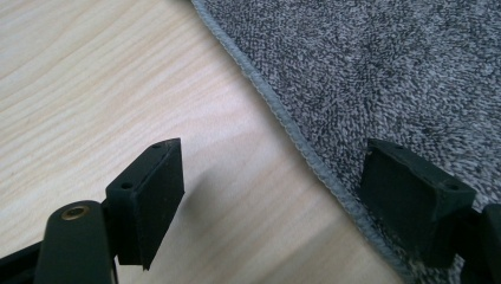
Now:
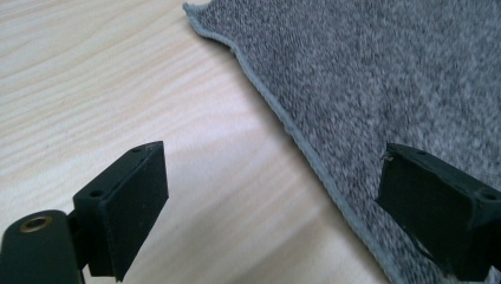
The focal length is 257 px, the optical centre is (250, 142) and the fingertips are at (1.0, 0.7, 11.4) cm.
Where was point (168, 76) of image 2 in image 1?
[142, 76]
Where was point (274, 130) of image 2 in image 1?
[274, 130]
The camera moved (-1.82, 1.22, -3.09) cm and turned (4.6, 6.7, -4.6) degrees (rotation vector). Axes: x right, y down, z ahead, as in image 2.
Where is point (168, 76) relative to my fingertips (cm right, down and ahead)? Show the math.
Match in image 1: (142, 76)
Lens distortion: small
Without the rotation = (142, 76) rotated by (-4.6, -6.7, 4.6) degrees = (112, 85)
Disparity in x = 112 - 168 = -56 px
Pixels from centre = 112 - 250 = -138 px
Depth = (focal length * move right - pixels from centre * move ahead) / disparity = (257 * (-1.82) - (-138) * (-3.09)) / (-56) = (-467.74 - 426.42) / (-56) = -894.16 / (-56) = 16.0 cm
Right of the camera = (x - centre x) * depth / focal length = (168 - 250) * 16.0 / 257 = -5.1 cm
Down from the camera = (y - centre y) * depth / focal length = (76 - 142) * 16.0 / 257 = -4.1 cm
Offset = (right, down, depth) - fingertips = (-5.1, -4.1, 16.0) - (1.0, 0.7, 11.4) = (-6.1, -4.8, 4.6) cm
Between the fingers? no
